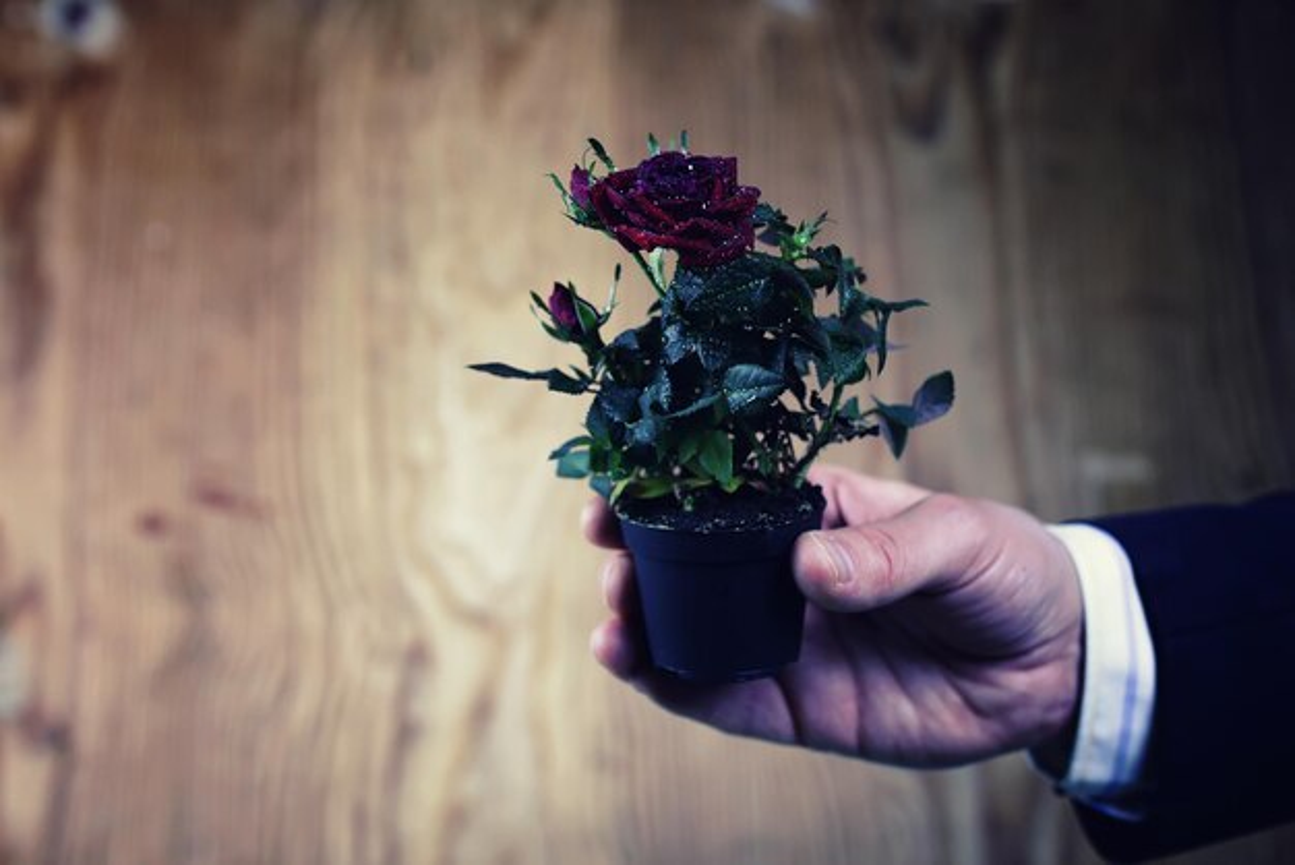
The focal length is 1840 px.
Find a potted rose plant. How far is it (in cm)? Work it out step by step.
Position in the image: (718, 398)
Edges: (685, 137), (739, 679)
Size in pixels = √((739 - 685)² + (679 - 137)²) = 545 px
Actual size ≈ 15.3 cm
Distance from the camera = focal length · actual size / size in pixels = 1840 · 15.3 / 545 = 51.7 cm
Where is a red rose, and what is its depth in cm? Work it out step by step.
Position in the image: (679, 207)
Edges: (590, 195), (749, 218)
Size in pixels = √((749 - 590)² + (218 - 195)²) = 161 px
Actual size ≈ 4.3 cm
Distance from the camera = focal length · actual size / size in pixels = 1840 · 4.3 / 161 = 49.1 cm
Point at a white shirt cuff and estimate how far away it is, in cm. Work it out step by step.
Position in the image: (1109, 675)
Edges: (1105, 532), (1116, 816)
Size in pixels = √((1116 - 1105)² + (816 - 532)²) = 284 px
Actual size ≈ 9.6 cm
Distance from the camera = focal length · actual size / size in pixels = 1840 · 9.6 / 284 = 62.2 cm
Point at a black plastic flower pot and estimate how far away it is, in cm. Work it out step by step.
Position in the image: (720, 597)
Edges: (638, 586), (803, 609)
Size in pixels = √((803 - 638)² + (609 - 586)²) = 167 px
Actual size ≈ 4.7 cm
Distance from the camera = focal length · actual size / size in pixels = 1840 · 4.7 / 167 = 51.8 cm
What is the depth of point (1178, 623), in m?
0.617
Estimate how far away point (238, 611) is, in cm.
73.2
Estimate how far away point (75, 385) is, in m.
0.730
